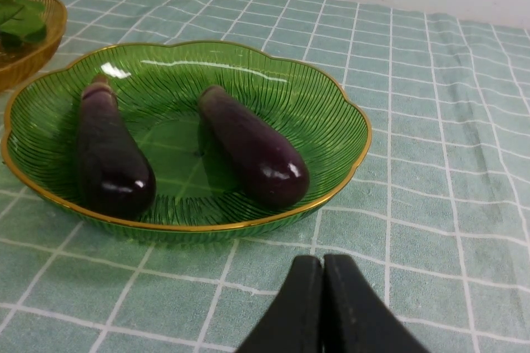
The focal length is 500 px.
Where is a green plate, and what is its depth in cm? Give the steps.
Pixel: (203, 212)
Edges: (1, 141), (370, 141)
Size in the image = 370 − 1 = 369 px
Real size ≈ 23.6 cm
Distance = focal length × real size ÷ size in the image = 500 × 23.6 ÷ 369 = 32.0 cm
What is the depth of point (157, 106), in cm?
43.6
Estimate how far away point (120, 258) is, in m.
0.30
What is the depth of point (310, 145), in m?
0.41
